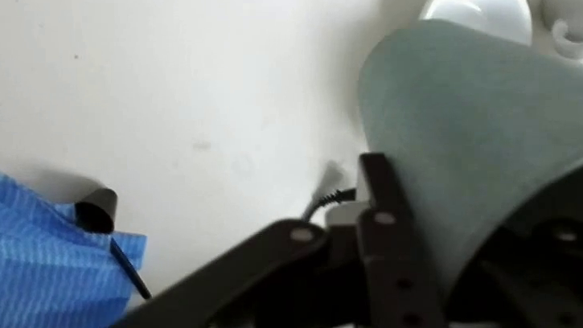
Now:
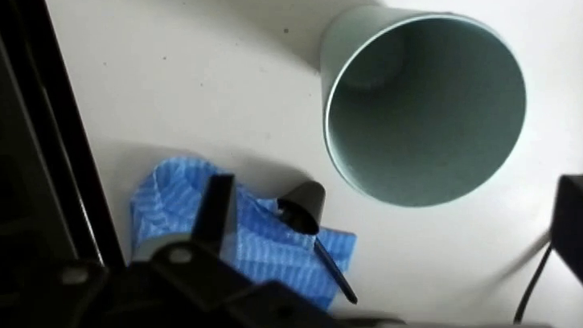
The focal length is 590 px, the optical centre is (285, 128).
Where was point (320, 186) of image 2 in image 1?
[112, 192]
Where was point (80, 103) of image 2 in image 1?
out of view
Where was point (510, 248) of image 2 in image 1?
hidden
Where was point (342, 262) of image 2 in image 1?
[136, 261]
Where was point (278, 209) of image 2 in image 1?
[75, 215]
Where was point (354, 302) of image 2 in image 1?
[147, 298]
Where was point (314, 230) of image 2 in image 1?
[109, 229]
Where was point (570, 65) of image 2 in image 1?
[299, 85]
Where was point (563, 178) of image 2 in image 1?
moved
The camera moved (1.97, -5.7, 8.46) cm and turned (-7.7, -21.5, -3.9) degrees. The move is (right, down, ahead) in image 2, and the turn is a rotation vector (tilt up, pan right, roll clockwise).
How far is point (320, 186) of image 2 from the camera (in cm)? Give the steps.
Match in image 1: (112, 192)
Lens distortion: small
Corrected for the turn = (112, 192) rotated by (7.7, 21.5, 3.9) degrees = (338, 107)
Parallax in y = 107 - 186 = -79 px
Pixels from centre = 107 - 128 = -21 px
Depth = (focal length · move down - pixels from centre · move ahead) / parallax = (590 · (-5.7) - (-21) · 8.46) / (-79) = (-3363 - (-177.66)) / (-79) = -3185.34 / (-79) = 40.3 cm
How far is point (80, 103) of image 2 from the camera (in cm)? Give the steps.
Match in image 1: out of view, so can't triangulate
Depth ≈ 36.8 cm
